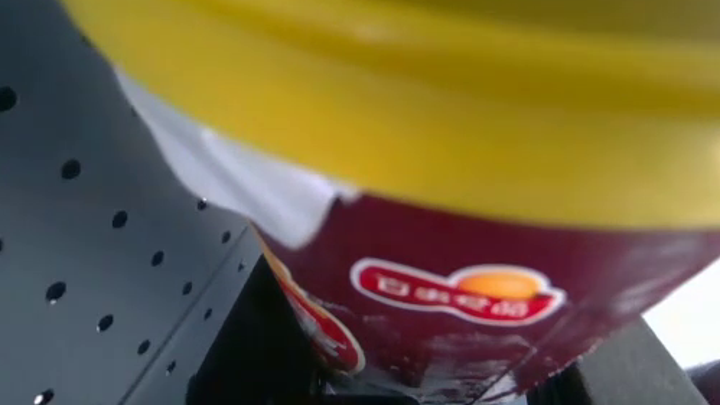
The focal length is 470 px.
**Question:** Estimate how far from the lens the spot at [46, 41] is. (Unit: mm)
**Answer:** Close to 100 mm.

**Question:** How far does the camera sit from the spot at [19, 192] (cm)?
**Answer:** 10.7 cm.

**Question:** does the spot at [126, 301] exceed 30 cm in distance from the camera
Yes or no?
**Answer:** No.

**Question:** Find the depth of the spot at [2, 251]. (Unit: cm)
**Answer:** I'd say 10.9 cm.

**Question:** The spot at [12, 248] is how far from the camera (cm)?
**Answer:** Depth: 11.1 cm.

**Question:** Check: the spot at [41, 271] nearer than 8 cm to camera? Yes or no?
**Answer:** No.

